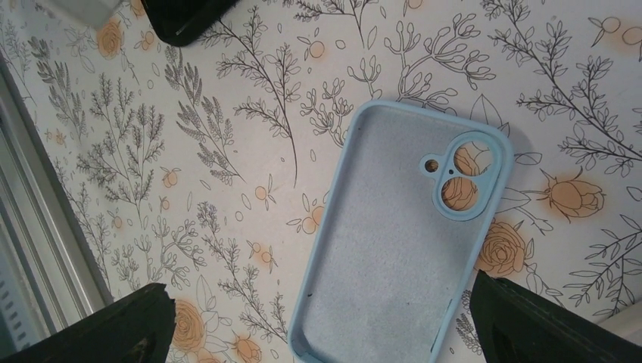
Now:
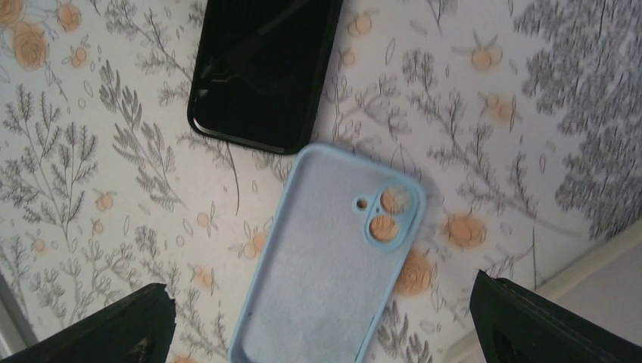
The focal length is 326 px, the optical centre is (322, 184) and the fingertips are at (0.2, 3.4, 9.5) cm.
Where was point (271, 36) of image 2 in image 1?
out of view
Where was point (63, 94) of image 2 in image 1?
[135, 78]
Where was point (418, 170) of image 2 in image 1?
[505, 124]
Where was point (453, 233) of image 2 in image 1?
[556, 199]
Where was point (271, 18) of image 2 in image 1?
out of view
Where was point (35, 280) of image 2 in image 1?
[116, 256]
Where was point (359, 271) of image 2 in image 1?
[431, 246]
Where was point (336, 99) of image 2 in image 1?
[401, 49]
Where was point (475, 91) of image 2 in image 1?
[585, 17]
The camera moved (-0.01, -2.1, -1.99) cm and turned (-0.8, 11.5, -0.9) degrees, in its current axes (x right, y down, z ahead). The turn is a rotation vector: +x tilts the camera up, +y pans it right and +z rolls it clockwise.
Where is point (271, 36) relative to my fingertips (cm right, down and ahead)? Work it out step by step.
Same point in image 1: out of view, so can't triangulate
Depth ~ 18.3 cm
Right of the camera = (x - centre x) * depth / focal length = (271 - 322) * 18.3 / 326 = -2.9 cm
Down from the camera = (y - centre y) * depth / focal length = (36 - 184) * 18.3 / 326 = -8.3 cm
From the fingertips = (right, down, depth) - fingertips = (-2.9, -8.3, 18.3) - (0.2, 3.4, 9.5) = (-3.1, -11.7, 8.8) cm
Would closing now pinch that exact spot? no
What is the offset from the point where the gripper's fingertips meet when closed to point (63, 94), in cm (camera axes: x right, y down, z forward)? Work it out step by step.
Same point in image 1: (135, 78)
Lens distortion: small
With the camera's turn undone = (135, 78) rotated by (0.8, -11.5, 0.9) degrees = (36, 52)
Parallax in y = 52 - 94 = -42 px
Pixels from centre = 52 - 184 = -132 px
Depth = (focal length * move down - pixels from centre * move ahead) / parallax = (326 * (-2.1) - (-132) * (-1.99)) / (-42) = (-684.6 - 262.68) / (-42) = -947.28 / (-42) = 22.6 cm
Right of the camera ~ -18.2 cm
Down from the camera ~ -6.3 cm
From the fingertips = (right, down, depth) - fingertips = (-18.2, -6.3, 22.6) - (0.2, 3.4, 9.5) = (-18.4, -9.7, 13.1) cm
Would closing now pinch that exact spot? no
